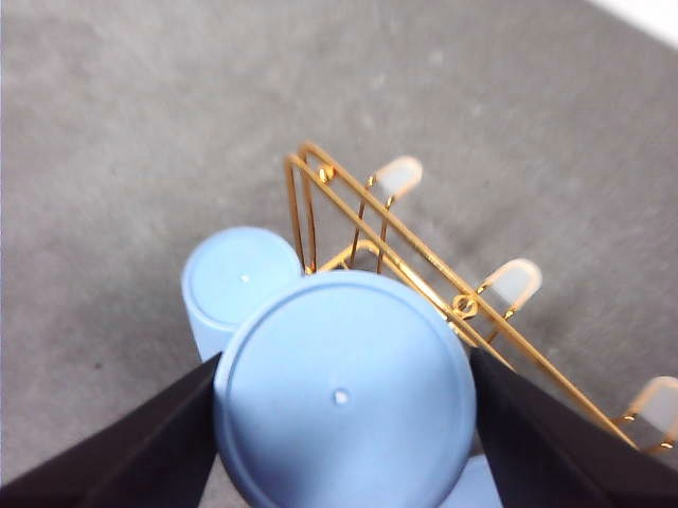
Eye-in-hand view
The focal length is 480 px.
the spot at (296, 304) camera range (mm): 109
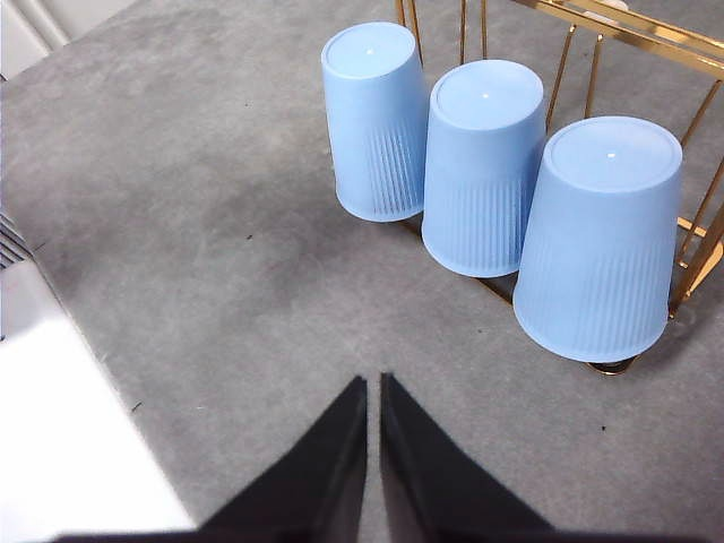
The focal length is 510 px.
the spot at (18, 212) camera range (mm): 518
